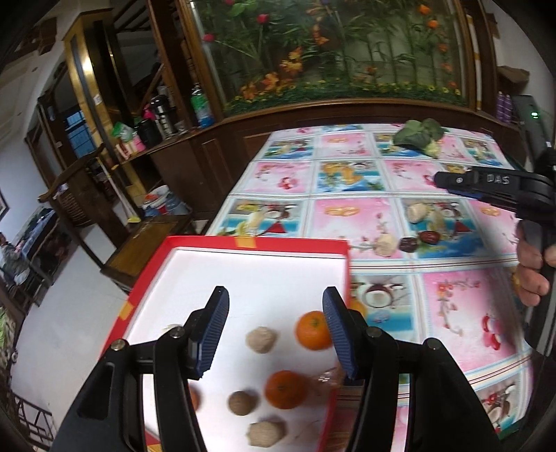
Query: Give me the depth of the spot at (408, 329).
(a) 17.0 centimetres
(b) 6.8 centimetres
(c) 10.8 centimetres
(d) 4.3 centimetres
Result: (a) 17.0 centimetres
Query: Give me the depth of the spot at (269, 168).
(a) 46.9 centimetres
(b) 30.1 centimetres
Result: (a) 46.9 centimetres
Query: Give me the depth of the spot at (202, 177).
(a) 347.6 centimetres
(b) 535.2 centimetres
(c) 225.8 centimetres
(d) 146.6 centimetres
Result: (d) 146.6 centimetres
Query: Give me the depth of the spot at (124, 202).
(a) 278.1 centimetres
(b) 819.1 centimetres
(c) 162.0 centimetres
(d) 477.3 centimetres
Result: (c) 162.0 centimetres
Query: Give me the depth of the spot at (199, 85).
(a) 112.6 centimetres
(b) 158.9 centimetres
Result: (a) 112.6 centimetres
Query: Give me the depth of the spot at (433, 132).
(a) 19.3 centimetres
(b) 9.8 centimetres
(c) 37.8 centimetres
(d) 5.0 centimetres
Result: (c) 37.8 centimetres
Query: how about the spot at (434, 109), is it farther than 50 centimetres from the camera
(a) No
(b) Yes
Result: (b) Yes
